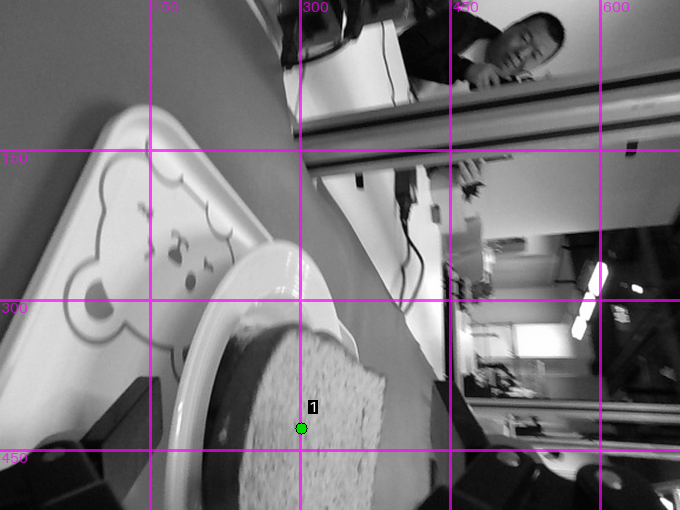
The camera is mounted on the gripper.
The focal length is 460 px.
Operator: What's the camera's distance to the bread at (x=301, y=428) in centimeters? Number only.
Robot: 22
